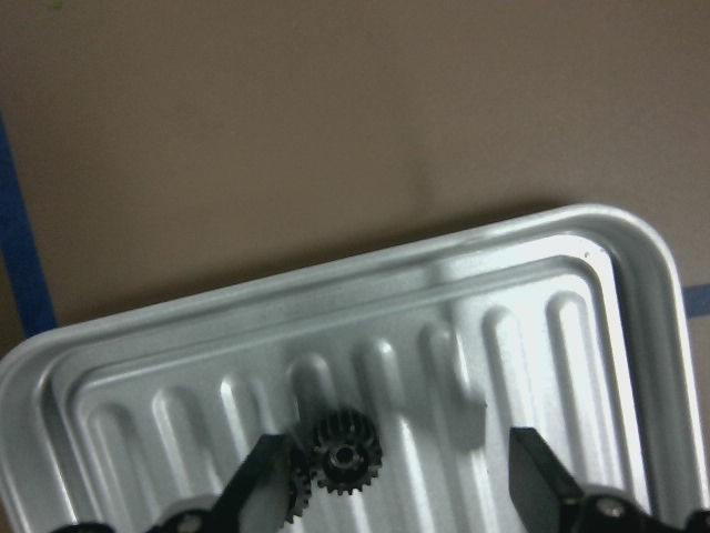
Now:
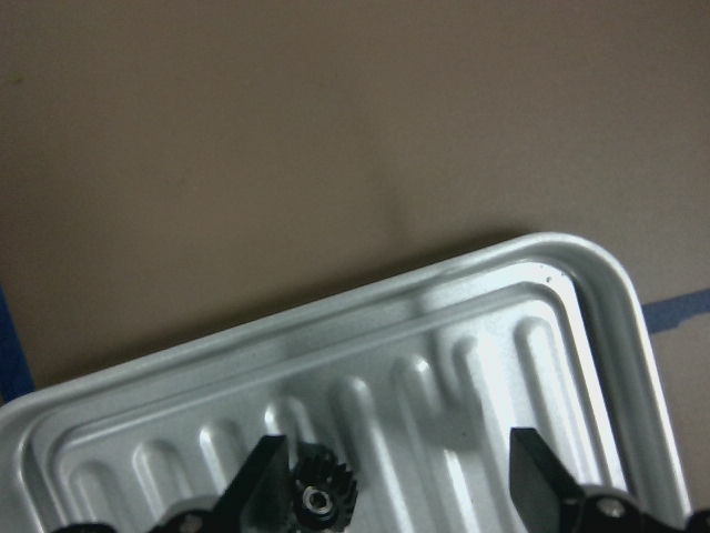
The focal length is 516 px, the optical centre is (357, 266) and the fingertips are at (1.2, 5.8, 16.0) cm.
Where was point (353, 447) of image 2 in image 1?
[376, 407]
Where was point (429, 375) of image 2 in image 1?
[456, 343]
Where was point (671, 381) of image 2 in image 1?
[703, 367]
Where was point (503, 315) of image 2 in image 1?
[537, 288]
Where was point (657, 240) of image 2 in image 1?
[702, 222]
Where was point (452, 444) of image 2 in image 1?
[471, 414]
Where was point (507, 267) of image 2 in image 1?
[545, 238]
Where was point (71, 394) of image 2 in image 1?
[93, 334]
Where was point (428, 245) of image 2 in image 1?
[465, 211]
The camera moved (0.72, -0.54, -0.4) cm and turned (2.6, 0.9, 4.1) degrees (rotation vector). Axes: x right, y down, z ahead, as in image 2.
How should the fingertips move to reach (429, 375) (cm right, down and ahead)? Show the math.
In image 1: (456, 343)
Lens distortion: small
With the camera's turn undone = (456, 343) rotated by (-2.6, -0.9, -4.1) degrees = (454, 360)
Parallax in x = 454 - 429 = 25 px
Pixels from centre = 454 - 357 = 97 px
Depth = (focal length · move right - pixels from centre · move ahead) / parallax = (516 · 0.72 - 97 · (-0.4)) / 25 = (371.52 - (-38.8)) / 25 = 410.32 / 25 = 16.4 cm
Right of the camera = (x - centre x) · depth / focal length = (429 - 357) · 16.4 / 516 = 2.3 cm
Down from the camera = (y - centre y) · depth / focal length = (375 - 266) · 16.4 / 516 = 3.5 cm
From the fingertips = (right, down, depth) - fingertips = (2.3, 3.5, 16.4) - (1.2, 5.8, 16.0) = (1.1, -2.3, 0.4) cm
Between the fingers? no
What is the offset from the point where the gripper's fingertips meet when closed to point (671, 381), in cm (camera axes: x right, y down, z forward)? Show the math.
In image 1: (703, 367)
Lens distortion: small
With the camera's turn undone = (703, 367) rotated by (-2.6, -0.9, -4.1) degrees = (701, 366)
Parallax in x = 701 - 671 = 30 px
Pixels from centre = 701 - 357 = 344 px
Depth = (focal length · move right - pixels from centre · move ahead) / parallax = (516 · 0.72 - 344 · (-0.4)) / 30 = (371.52 - (-137.6)) / 30 = 509.12 / 30 = 17.0 cm
Right of the camera = (x - centre x) · depth / focal length = (671 - 357) · 17.0 / 516 = 10.3 cm
Down from the camera = (y - centre y) · depth / focal length = (381 - 266) · 17.0 / 516 = 3.8 cm
From the fingertips = (right, down, depth) - fingertips = (10.3, 3.8, 17.0) - (1.2, 5.8, 16.0) = (9.1, -2.0, 1.0) cm
Between the fingers? no
